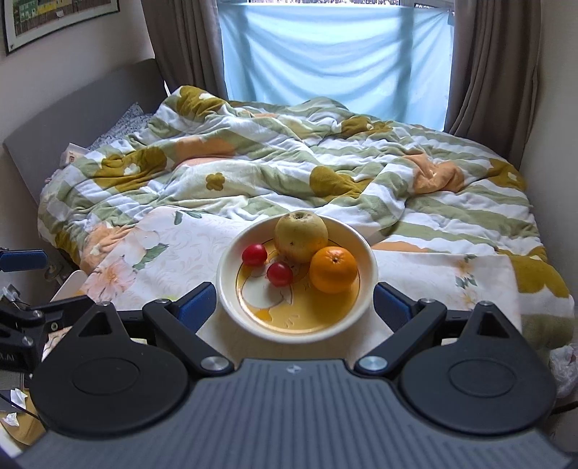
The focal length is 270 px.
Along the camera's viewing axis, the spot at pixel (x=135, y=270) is 36.9 cm out.
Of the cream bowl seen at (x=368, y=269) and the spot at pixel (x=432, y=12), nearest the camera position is the cream bowl seen at (x=368, y=269).
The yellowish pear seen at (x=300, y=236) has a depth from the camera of 32.7 cm.
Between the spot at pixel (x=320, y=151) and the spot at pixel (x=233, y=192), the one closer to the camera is the spot at pixel (x=233, y=192).
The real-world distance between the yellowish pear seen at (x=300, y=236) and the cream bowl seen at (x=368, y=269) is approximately 9.2 cm.
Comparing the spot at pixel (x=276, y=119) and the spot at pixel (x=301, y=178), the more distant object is the spot at pixel (x=276, y=119).
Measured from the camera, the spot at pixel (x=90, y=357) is 4.7 cm away.
